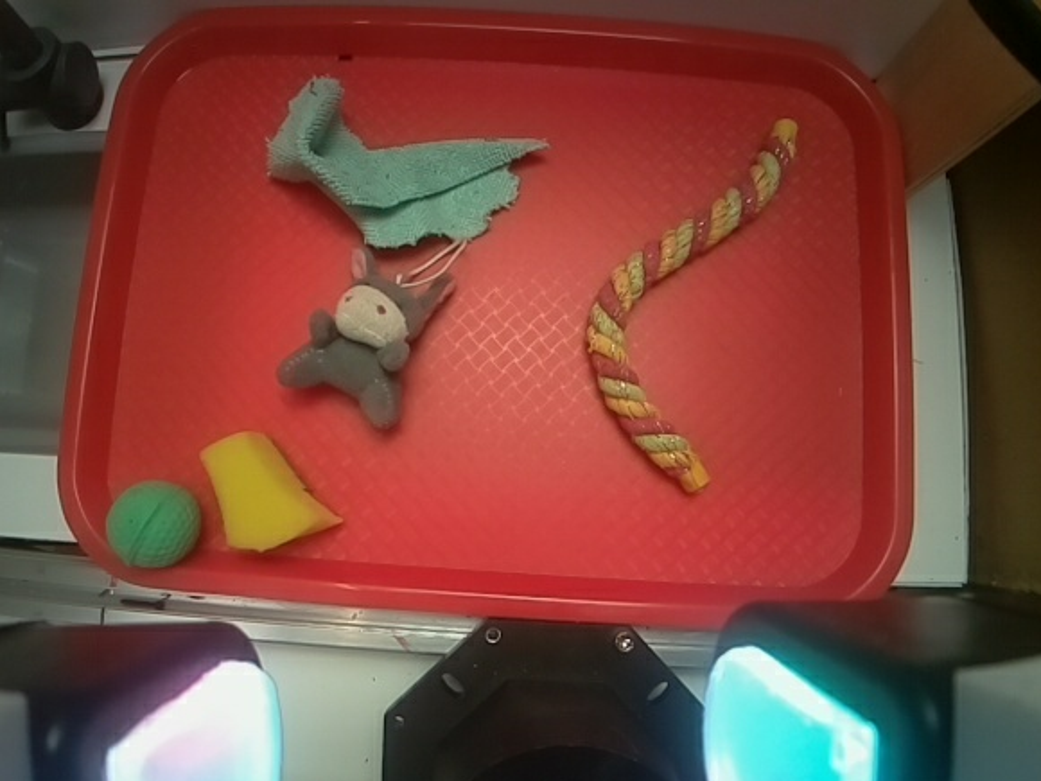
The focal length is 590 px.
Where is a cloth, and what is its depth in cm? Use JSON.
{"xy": [413, 193], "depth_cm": 29.1}
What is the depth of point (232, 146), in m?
0.308
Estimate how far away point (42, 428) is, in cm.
29.7
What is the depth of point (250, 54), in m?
0.312
